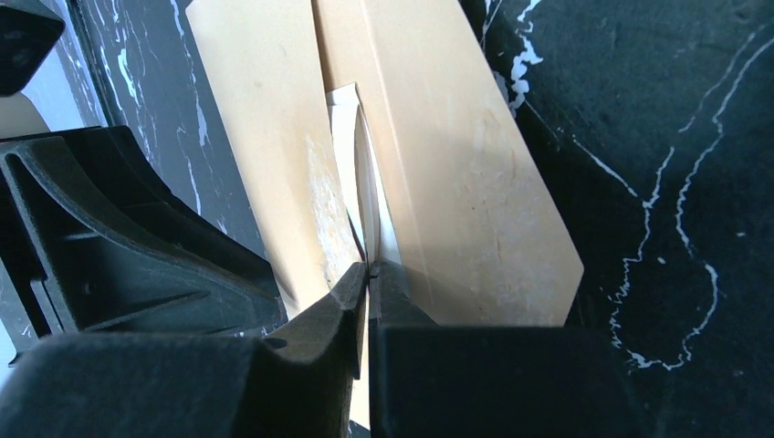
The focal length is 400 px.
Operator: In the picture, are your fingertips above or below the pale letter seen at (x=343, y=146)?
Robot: below
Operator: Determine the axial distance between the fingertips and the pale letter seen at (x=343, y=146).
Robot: about 0.024 m
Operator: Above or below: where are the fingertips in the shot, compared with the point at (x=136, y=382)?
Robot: above
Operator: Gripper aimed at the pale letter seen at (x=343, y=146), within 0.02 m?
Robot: no
